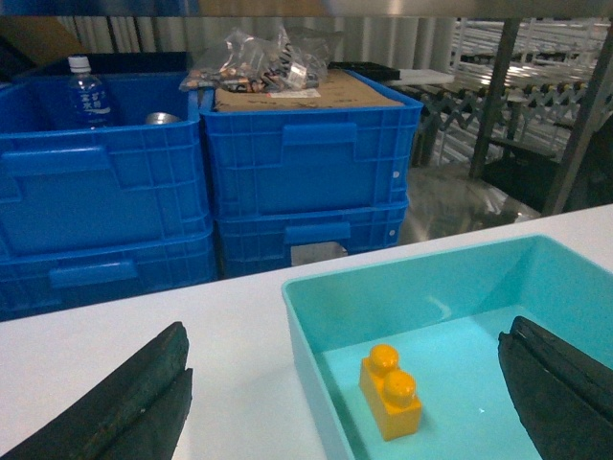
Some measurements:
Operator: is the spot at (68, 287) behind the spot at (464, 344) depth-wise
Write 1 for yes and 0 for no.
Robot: 1
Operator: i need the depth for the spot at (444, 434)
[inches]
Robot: 13.1
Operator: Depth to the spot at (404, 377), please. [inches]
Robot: 12.4
